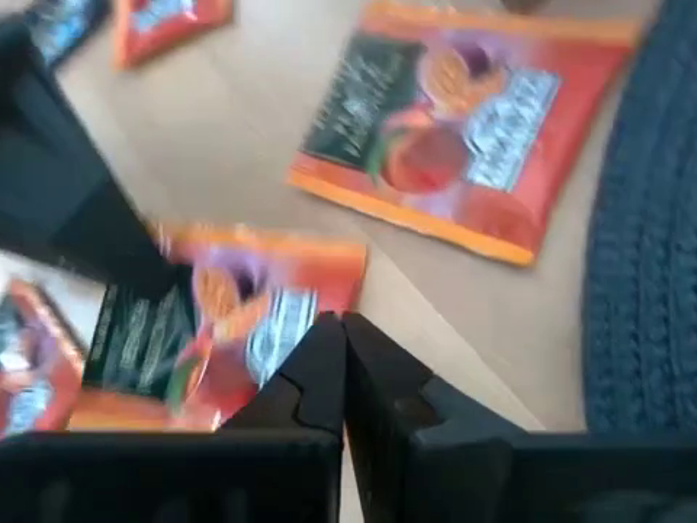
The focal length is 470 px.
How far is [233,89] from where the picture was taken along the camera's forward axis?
0.576 feet

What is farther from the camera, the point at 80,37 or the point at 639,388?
the point at 80,37

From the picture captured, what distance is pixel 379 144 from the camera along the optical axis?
141mm

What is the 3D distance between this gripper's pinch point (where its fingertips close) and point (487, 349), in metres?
0.035

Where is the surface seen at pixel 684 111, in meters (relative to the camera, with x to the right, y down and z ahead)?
(0.073, -0.033, 0.111)

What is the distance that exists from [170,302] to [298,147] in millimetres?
65

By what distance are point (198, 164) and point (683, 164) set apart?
0.477 feet

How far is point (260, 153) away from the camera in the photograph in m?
0.163

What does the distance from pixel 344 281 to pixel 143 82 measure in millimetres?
141

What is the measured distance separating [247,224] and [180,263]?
0.027m

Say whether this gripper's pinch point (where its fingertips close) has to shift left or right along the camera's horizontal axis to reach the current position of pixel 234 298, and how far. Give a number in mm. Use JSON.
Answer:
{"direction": "left", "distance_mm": 33}

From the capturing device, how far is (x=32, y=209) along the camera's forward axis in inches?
4.56

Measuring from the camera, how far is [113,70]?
21.2 cm

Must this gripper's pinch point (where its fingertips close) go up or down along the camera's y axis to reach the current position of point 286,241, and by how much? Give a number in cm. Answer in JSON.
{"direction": "up", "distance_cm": 2.4}

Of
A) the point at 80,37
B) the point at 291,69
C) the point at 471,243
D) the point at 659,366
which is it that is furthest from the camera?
the point at 80,37

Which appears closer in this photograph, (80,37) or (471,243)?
(471,243)

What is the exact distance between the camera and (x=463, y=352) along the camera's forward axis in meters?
0.121

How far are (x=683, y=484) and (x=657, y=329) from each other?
0.075 metres

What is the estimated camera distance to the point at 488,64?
0.434 ft

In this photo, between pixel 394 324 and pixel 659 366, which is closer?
pixel 659 366

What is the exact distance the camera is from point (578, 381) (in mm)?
109

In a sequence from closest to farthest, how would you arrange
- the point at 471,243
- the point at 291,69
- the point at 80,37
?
1. the point at 471,243
2. the point at 291,69
3. the point at 80,37

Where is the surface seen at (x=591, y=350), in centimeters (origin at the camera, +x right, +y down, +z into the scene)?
(5.2, 1.9, 10.8)

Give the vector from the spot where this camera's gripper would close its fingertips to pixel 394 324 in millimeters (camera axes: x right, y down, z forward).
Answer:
(13, -1, 20)

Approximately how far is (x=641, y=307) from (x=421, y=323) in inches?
1.88

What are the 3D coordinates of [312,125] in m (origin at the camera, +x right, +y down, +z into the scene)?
(-0.012, -0.045, 0.155)

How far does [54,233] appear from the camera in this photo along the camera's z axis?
11.7 centimetres
